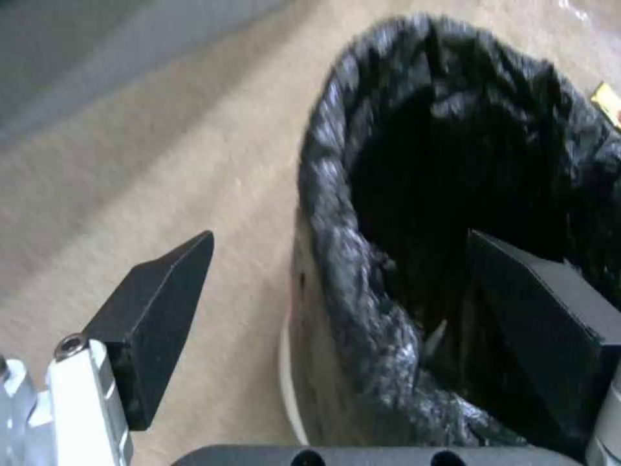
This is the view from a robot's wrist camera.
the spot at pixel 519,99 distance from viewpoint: 25 centimeters
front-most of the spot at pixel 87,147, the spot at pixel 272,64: the spot at pixel 87,147
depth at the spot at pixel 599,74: 93 centimeters
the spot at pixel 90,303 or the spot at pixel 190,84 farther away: the spot at pixel 190,84
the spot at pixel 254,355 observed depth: 37 centimeters
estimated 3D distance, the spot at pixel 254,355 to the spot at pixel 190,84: 34 centimeters
